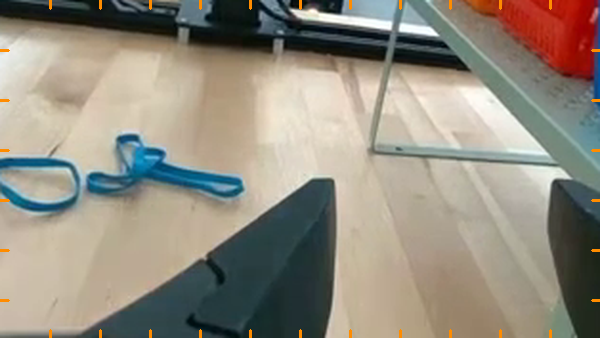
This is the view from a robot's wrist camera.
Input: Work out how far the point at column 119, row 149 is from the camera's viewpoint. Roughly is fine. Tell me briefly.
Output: Maybe 492 mm.
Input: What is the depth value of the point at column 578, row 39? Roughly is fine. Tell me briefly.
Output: Roughly 294 mm from the viewpoint.
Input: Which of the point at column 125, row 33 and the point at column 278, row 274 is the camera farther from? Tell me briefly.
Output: The farther one is the point at column 125, row 33.
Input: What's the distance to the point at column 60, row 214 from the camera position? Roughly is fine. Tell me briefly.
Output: Depth: 420 mm.
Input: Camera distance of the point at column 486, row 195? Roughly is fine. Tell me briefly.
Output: Around 502 mm.
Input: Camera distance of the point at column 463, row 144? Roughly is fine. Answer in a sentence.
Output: The camera is 580 mm from the point at column 463, row 144.
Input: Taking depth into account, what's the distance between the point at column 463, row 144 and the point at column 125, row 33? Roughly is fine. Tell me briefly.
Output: It's about 396 mm.
